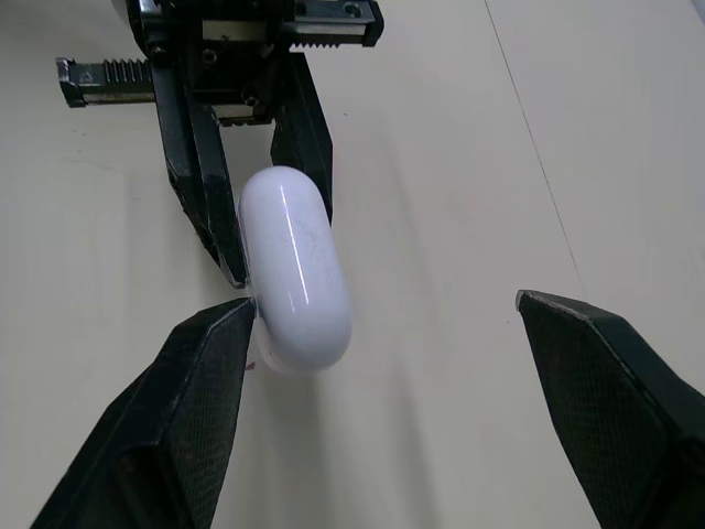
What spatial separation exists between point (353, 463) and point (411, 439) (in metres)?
0.033

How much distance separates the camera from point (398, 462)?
0.206m

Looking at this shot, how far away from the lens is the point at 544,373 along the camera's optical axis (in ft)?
0.301

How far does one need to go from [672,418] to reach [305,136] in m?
0.126

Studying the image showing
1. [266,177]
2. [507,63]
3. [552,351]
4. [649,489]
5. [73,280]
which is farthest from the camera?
[507,63]

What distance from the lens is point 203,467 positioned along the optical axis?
6.8 centimetres

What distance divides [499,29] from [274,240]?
38.3 cm

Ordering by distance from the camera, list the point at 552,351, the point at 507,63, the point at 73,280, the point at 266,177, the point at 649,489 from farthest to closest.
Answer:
the point at 507,63
the point at 73,280
the point at 266,177
the point at 552,351
the point at 649,489

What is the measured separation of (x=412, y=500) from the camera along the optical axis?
0.201m

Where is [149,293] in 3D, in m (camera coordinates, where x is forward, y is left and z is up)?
(0.196, 0.094, -0.013)

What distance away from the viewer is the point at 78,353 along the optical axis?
17.7 cm

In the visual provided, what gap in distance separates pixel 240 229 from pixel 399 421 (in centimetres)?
13.9

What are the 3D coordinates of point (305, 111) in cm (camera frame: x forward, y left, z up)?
(15.0, 1.7, 5.4)

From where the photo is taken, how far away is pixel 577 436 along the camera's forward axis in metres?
0.077

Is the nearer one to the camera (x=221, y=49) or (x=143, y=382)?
(x=143, y=382)

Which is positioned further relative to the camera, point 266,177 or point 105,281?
point 105,281

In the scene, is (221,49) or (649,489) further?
(221,49)

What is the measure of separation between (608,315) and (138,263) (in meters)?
0.191

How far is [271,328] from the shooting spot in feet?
0.330

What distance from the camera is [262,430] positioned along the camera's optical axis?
18.9 cm

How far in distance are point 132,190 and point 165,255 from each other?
0.124ft

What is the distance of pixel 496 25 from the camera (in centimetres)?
38.9

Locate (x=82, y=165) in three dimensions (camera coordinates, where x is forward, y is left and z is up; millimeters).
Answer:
(207, 132, 48)
